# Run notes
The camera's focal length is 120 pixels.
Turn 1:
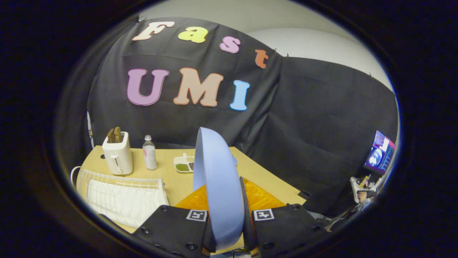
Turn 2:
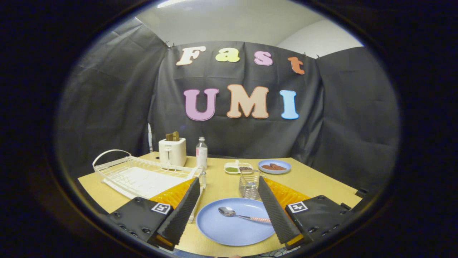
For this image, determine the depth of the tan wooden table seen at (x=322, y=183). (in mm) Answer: 382
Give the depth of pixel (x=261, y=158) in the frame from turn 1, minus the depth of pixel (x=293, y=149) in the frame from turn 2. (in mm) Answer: 287
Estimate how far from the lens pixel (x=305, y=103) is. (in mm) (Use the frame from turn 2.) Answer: 960
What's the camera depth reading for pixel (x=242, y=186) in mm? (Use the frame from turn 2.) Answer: 367
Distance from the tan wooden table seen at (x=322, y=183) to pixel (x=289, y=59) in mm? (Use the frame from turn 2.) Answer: 1402
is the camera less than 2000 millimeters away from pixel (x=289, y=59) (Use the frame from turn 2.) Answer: yes
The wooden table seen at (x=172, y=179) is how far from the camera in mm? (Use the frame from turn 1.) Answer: 464
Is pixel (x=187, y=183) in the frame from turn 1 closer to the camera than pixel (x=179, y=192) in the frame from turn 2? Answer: no
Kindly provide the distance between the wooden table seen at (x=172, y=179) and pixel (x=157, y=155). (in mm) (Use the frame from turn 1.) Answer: 272
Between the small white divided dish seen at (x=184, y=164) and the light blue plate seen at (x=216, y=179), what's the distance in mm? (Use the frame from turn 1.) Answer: 586
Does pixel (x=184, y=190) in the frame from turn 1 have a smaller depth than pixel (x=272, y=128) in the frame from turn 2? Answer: yes
